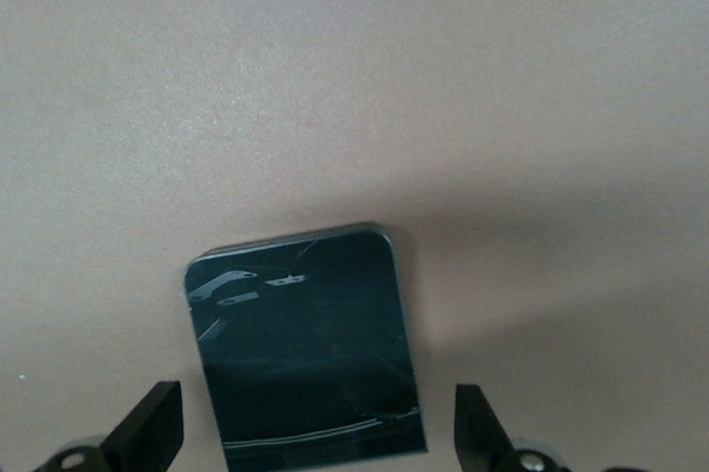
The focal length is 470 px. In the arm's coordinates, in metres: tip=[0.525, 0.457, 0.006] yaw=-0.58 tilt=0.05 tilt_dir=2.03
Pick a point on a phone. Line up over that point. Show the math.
Phone: pixel (305, 350)
Where the gripper would land: (322, 395)
Error right in the image: about -0.006 m
Error up in the image: about 0.018 m
Image right, in the arm's axes = (cos(yaw), sin(yaw)) = (cos(-0.58), sin(-0.58)) = (0.836, -0.548)
Image up, in the arm's axes = (-sin(yaw), cos(yaw)) = (0.548, 0.836)
Move = error right * image right + error up * image up = -0.006 * (0.836, -0.548) + 0.018 * (0.548, 0.836) = (0.005, 0.018) m
Goal = tip + move = (0.525, 0.457) + (0.005, 0.018) = (0.530, 0.475) m
Length of the move = sqrt(0.005^2 + 0.018^2) = 0.019 m
Lined up before moving (within 0.02 m)? 0.019 < 0.02, so yes
